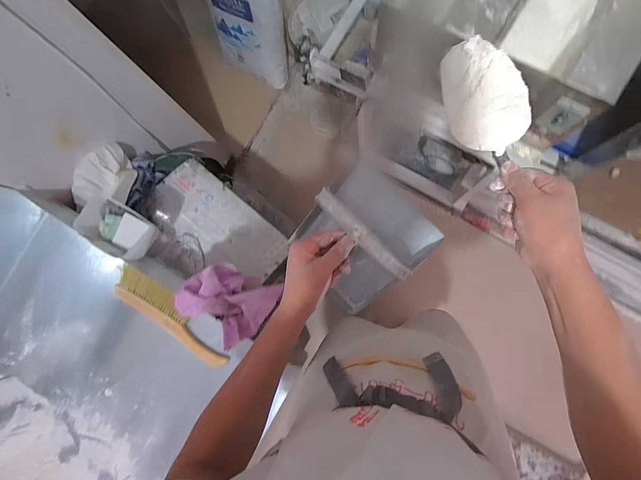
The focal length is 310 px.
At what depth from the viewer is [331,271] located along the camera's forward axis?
0.43m

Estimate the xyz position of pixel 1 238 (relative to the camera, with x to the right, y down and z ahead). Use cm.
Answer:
(-81.4, -0.5, 80.2)

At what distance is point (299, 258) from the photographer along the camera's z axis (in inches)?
17.09

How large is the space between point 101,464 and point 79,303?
16.13 inches

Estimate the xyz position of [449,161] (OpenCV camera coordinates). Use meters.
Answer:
(0.533, -0.325, 1.298)

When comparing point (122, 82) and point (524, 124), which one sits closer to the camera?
point (524, 124)

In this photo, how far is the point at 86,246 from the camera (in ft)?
2.74

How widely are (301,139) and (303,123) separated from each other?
0.08 metres

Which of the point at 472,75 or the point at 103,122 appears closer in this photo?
the point at 472,75

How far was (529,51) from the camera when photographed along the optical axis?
28.88 inches

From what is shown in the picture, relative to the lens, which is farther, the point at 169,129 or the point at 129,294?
the point at 169,129

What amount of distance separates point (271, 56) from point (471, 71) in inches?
53.38

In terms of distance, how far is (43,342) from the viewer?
820mm

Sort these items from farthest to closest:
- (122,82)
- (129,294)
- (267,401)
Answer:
(122,82), (129,294), (267,401)

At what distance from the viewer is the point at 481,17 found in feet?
2.07

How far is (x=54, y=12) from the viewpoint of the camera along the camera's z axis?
2.240 feet

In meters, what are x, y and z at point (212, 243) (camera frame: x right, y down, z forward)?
(-0.320, 0.010, 0.926)

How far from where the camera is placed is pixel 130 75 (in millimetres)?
942

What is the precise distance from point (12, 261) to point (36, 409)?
380mm

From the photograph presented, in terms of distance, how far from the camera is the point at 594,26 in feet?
2.03

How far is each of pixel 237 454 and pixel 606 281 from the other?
1.82 meters

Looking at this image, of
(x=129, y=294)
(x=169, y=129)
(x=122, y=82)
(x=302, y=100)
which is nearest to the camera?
(x=129, y=294)

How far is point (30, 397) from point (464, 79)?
1153 millimetres
